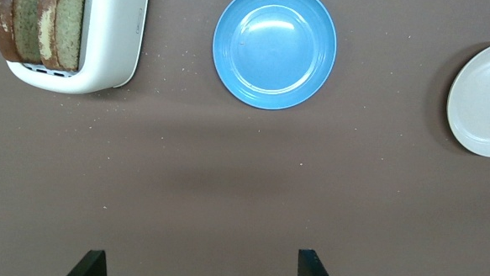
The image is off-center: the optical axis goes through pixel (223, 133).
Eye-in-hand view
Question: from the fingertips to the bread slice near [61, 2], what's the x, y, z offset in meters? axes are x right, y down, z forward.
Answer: (-0.156, -0.196, 0.168)

